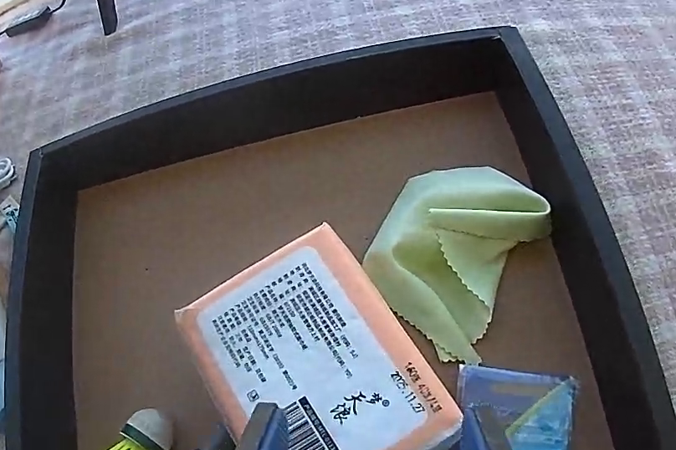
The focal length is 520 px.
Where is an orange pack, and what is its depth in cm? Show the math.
Location: (305, 362)
Endpoints: (229, 430), (401, 326)
Size in the image = √((401 − 229)² + (430 − 326)²) = 201 px
Actual size ≈ 8.3 cm
Distance = focal length × actual size ÷ size in the image = 520 × 8.3 ÷ 201 = 21.5 cm
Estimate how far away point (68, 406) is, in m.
0.255
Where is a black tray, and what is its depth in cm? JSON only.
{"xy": [581, 195], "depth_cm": 22.8}
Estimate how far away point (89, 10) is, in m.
0.406
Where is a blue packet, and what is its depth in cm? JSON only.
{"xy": [545, 417], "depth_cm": 22.8}
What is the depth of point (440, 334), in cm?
24.8
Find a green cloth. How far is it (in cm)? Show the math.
Location: (456, 253)
Endpoints: (385, 217), (500, 281)
Size in the image = √((500 − 385)² + (281 − 217)²) = 132 px
Actual size ≈ 6.7 cm
Distance = focal length × actual size ÷ size in the image = 520 × 6.7 ÷ 132 = 26.4 cm
